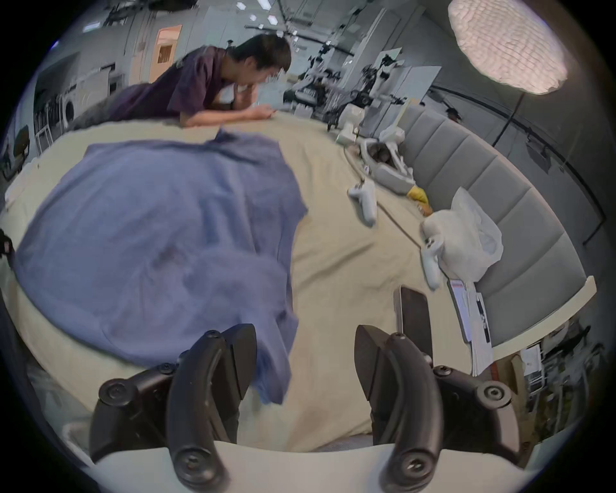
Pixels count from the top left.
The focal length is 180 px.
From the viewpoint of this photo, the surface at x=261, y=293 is 195 mm away.
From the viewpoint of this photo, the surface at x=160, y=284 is 167 mm away.
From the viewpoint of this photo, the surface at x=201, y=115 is 434 mm away.
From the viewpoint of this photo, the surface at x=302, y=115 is 2734 mm away.
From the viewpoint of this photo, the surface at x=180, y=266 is 190 mm away.
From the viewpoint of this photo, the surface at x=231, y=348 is 76 mm away.
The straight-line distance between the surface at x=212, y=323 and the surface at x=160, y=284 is 82 mm.
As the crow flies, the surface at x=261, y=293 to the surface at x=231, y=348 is 120 mm.
